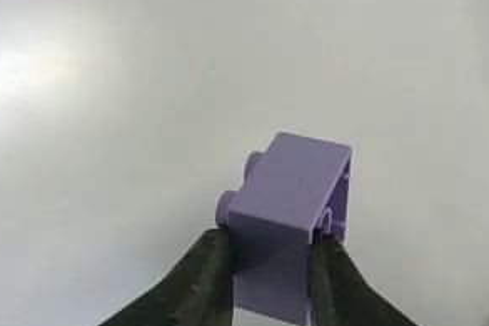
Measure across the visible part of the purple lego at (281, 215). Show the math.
Actual span ≈ 4.5 cm
Endpoints: (255, 311), (304, 137)
Apparent span = √((304 - 255)² + (311 - 137)²) = 181 px
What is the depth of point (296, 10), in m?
0.482
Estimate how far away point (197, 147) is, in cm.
41.4
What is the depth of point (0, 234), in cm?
32.5
